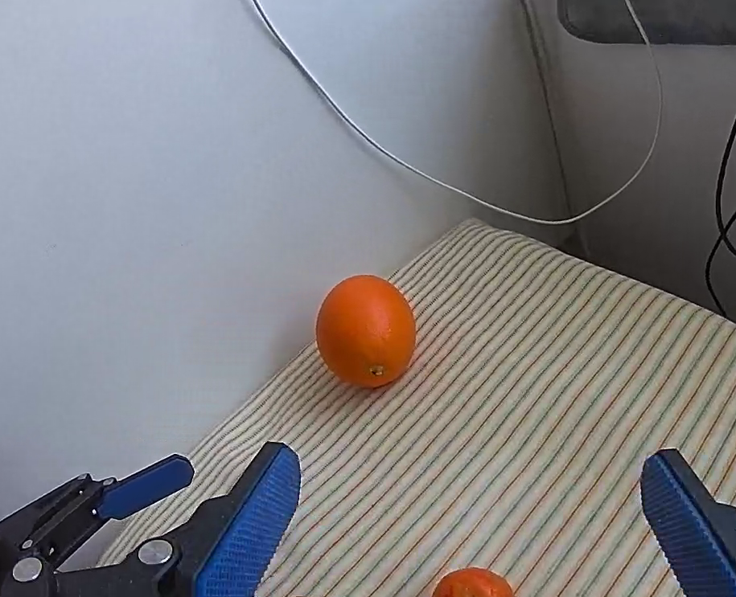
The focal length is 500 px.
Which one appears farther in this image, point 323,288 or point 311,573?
point 323,288

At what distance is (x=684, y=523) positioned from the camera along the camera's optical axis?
73 mm

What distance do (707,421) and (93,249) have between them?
14.07 inches

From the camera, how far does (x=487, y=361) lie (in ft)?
0.96

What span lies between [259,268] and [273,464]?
9.85 inches

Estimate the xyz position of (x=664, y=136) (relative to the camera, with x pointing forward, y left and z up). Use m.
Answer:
(0.328, -0.229, 0.134)

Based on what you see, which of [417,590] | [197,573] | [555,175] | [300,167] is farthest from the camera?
[555,175]

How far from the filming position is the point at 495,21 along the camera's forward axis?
368mm

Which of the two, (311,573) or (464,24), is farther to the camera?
(464,24)

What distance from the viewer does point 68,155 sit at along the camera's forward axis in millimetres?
242

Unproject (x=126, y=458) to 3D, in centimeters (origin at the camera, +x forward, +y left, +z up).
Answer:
(32.3, 18.4, -11.3)

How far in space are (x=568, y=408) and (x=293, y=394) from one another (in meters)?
0.19

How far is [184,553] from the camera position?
0.243ft

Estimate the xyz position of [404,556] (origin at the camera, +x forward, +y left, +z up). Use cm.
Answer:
(22.4, -1.4, -12.9)

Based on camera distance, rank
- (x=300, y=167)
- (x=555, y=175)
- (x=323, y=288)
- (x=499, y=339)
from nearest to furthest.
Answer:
(x=499, y=339)
(x=300, y=167)
(x=323, y=288)
(x=555, y=175)

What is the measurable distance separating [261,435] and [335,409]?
6.0 cm

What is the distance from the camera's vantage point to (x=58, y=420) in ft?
0.93

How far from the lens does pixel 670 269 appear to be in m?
0.40

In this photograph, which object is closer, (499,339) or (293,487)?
(293,487)

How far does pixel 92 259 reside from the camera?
271 mm

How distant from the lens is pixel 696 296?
1.288 ft

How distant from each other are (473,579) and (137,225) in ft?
0.87

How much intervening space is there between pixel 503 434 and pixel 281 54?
0.27 meters
